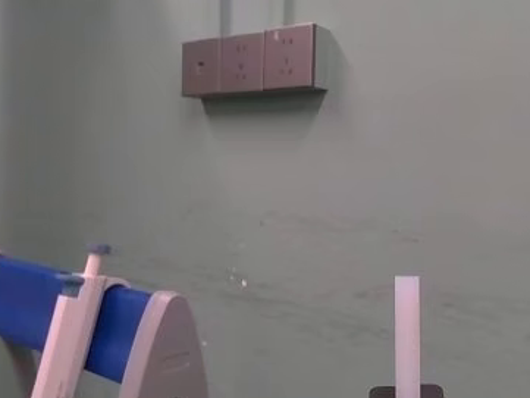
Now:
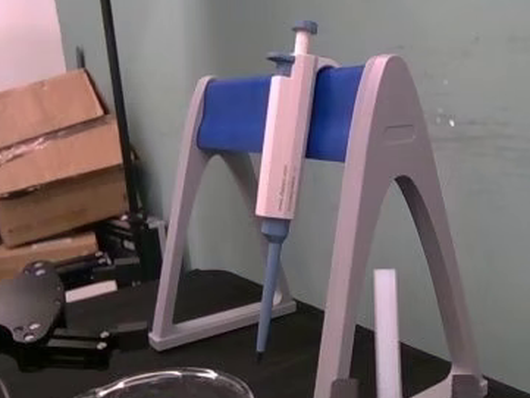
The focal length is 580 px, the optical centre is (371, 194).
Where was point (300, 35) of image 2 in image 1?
[92, 257]
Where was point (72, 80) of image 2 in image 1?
out of view
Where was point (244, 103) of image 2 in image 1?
[28, 295]
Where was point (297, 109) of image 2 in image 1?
[80, 328]
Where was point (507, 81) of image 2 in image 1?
[295, 255]
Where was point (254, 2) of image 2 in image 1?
[59, 126]
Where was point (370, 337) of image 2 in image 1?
out of view
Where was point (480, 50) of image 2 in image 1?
[274, 224]
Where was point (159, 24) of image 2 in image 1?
out of view
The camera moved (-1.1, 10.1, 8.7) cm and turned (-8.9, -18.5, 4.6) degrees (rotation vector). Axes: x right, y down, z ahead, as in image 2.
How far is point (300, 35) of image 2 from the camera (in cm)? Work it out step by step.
In image 1: (92, 257)
Lens distortion: small
Without the rotation = (92, 257) rotated by (8.9, 18.5, -4.6) degrees = (301, 177)
Disparity in y = 177 - 35 = 142 px
Pixels from centre = 177 - 194 = -17 px
Depth = (focal length * move down - pixels from centre * move ahead) / disparity = (580 * 10.1 - (-17) * 8.7) / 142 = (5858 - (-147.9)) / 142 = 6005.9 / 142 = 42.3 cm
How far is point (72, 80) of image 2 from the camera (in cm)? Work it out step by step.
In image 1: out of view, so can't triangulate
Depth by eye ~ 165.9 cm
